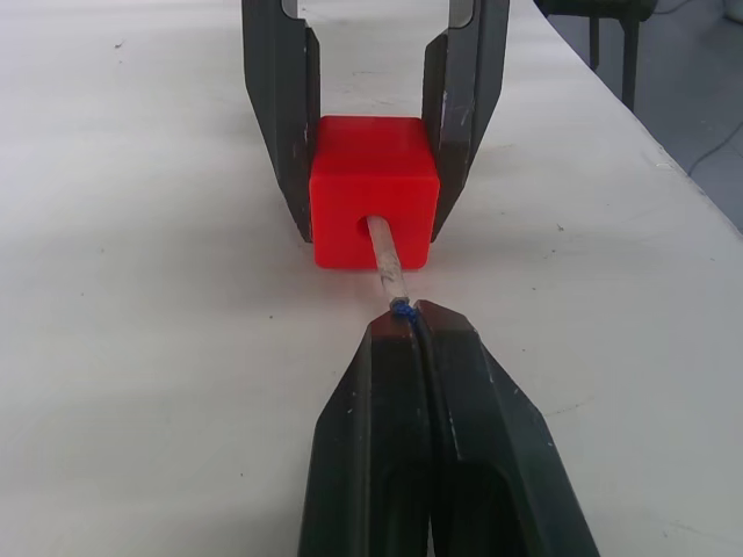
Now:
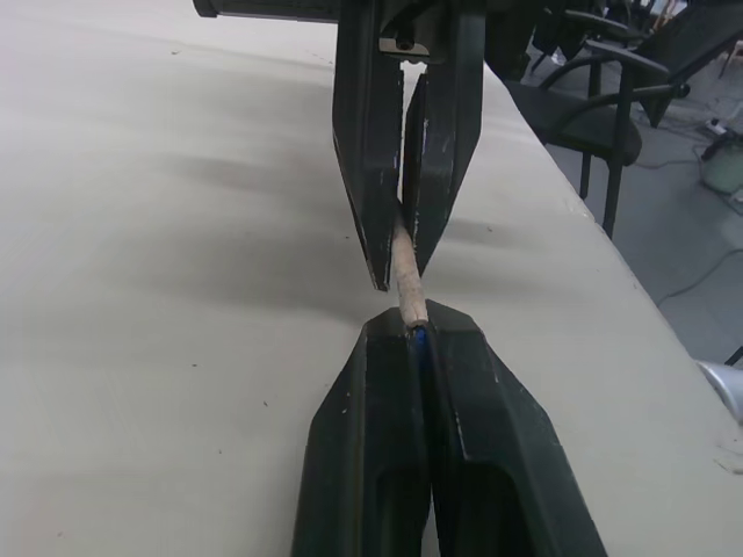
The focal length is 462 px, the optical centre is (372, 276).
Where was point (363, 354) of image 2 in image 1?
on the gripper
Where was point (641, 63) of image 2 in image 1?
out of view
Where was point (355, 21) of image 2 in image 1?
moved
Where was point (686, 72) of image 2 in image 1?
out of view
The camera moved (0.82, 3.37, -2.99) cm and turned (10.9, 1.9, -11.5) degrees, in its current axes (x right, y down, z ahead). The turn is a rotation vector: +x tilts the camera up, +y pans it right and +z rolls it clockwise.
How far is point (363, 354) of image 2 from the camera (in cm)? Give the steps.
Match in image 1: it moves with the camera, so can't triangulate
Depth ≈ 7.2 cm
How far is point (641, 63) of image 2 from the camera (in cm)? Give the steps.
Match in image 1: out of view, so can't triangulate
Depth ≈ 90.6 cm
